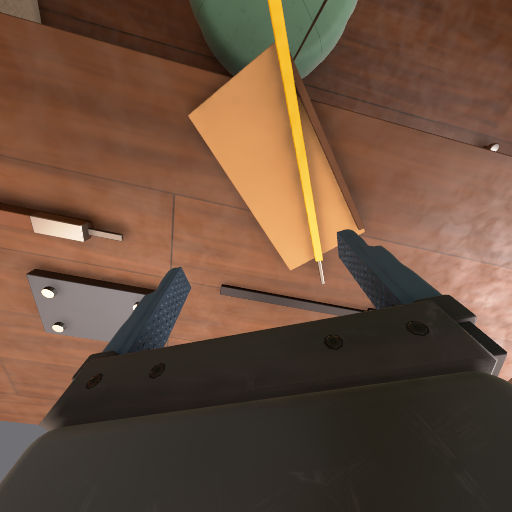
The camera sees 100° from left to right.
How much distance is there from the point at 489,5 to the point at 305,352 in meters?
1.40

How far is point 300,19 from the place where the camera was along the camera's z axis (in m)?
0.61

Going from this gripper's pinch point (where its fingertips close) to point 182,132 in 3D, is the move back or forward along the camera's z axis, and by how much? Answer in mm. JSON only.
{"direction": "forward", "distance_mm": 119}

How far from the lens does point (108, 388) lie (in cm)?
6.0

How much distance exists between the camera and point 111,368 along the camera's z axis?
67 mm

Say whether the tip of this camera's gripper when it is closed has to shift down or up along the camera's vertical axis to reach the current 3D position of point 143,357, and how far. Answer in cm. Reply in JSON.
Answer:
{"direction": "down", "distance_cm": 2.8}

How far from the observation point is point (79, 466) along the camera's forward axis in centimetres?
4.4

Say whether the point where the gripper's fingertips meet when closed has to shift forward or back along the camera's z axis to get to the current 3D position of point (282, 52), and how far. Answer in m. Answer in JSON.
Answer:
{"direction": "forward", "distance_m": 0.065}

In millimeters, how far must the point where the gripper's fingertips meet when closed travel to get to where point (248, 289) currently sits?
236

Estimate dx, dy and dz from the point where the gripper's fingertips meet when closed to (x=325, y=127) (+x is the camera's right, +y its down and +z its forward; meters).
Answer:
(0.086, -0.167, 0.116)

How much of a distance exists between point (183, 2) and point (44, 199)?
3.019ft

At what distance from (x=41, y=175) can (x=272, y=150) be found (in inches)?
12.72

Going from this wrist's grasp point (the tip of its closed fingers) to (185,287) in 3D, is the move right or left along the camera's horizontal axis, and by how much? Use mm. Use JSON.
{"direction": "left", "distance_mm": 53}

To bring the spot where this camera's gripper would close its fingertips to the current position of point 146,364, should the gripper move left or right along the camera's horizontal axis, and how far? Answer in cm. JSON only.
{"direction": "left", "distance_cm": 3.5}

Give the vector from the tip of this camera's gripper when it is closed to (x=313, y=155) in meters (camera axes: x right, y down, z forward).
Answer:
(0.072, -0.134, 0.122)

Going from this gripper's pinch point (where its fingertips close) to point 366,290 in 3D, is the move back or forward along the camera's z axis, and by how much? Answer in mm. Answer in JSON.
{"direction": "back", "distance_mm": 43}

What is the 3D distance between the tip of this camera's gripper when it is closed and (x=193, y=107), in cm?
22.8

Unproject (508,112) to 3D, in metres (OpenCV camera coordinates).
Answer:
(1.060, -0.603, 0.890)

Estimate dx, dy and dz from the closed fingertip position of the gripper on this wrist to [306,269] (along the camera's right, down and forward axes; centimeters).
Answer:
(8.5, 1.9, 21.3)

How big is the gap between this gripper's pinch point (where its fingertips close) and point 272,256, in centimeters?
20.3
